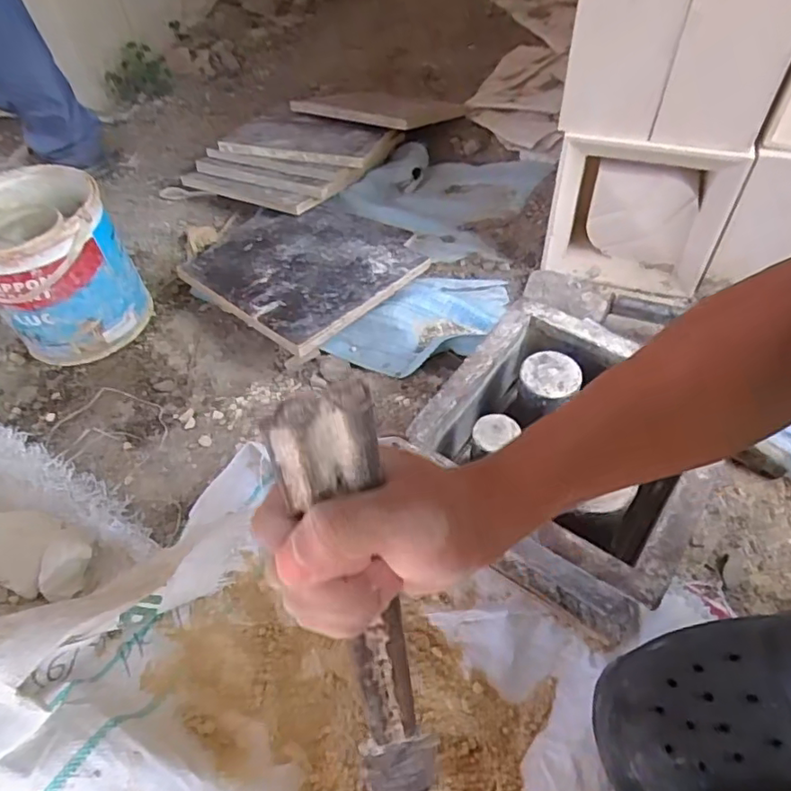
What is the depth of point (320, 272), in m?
0.81
